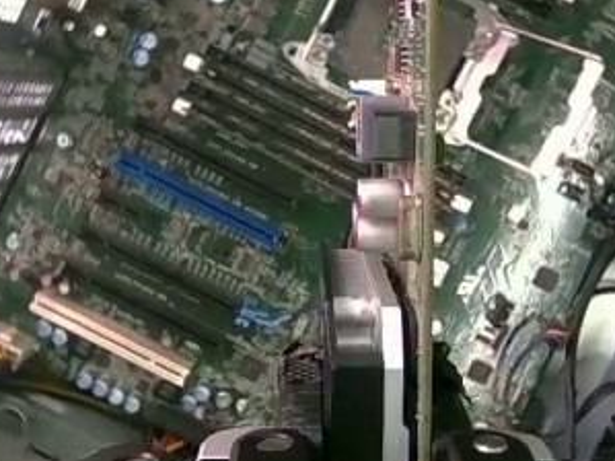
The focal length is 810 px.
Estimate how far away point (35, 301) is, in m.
0.400
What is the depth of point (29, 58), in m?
0.366
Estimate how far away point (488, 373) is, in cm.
41.5
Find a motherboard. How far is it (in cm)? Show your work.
Location: (223, 118)
Endpoints: (49, 23), (572, 288)
Span in pixels = √((572 − 49)² + (288 − 23)²) = 586 px
Real span ≈ 29.5 cm
Depth = focal length × real span / span in pixels = 810 × 29.5 / 586 = 40.8 cm
